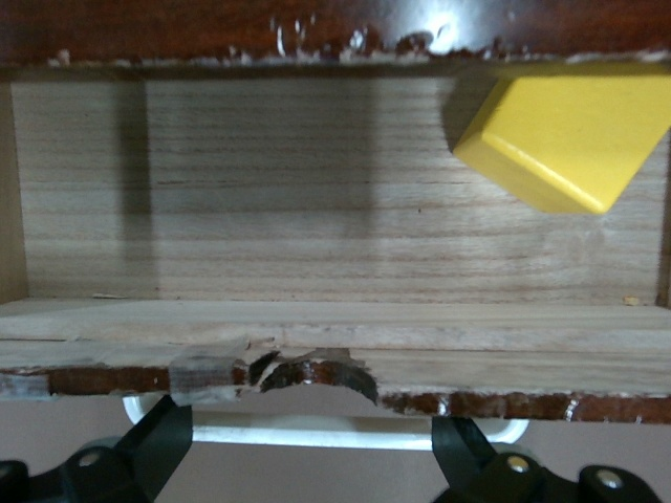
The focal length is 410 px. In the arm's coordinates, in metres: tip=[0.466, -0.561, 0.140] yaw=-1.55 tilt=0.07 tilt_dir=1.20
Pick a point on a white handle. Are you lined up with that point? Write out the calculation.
White handle: at (326, 430)
Going straight down, the gripper lands at: (321, 380)
Error right in the image ≈ 0.005 m
Error up in the image ≈ -0.015 m
Image right, in the arm's axes = (cos(yaw), sin(yaw)) = (cos(-1.55), sin(-1.55)) = (0.021, -1.000)
Image up, in the arm's axes = (-sin(yaw), cos(yaw)) = (1.000, 0.021)
Move = error right × image right + error up × image up = 0.005 × (0.021, -1.000) + (-0.015) × (1.000, 0.021) = (-0.015, -0.005) m
Goal = tip + move = (0.466, -0.561) + (-0.015, -0.005) = (0.451, -0.566) m
Length of the move = √((-0.015)² + (-0.005)²) = 0.016 m
Lined up (within 0.02 m)? 0.016 < 0.02, so yes
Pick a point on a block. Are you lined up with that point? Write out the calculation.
Block: at (561, 136)
Going straight down, the gripper lands at: (321, 380)
Error right in the image ≈ 0.090 m
Error up in the image ≈ 0.102 m
Image right, in the arm's axes = (cos(yaw), sin(yaw)) = (cos(-1.55), sin(-1.55)) = (0.021, -1.000)
Image up, in the arm's axes = (-sin(yaw), cos(yaw)) = (1.000, 0.021)
Move = error right × image right + error up × image up = 0.090 × (0.021, -1.000) + 0.102 × (1.000, 0.021) = (0.104, -0.088) m
Goal = tip + move = (0.466, -0.561) + (0.104, -0.088) = (0.570, -0.649) m
Length of the move = √(0.104² + (-0.088)²) = 0.136 m
Lined up (within 0.02 m)? 0.136 ≥ 0.02, so no
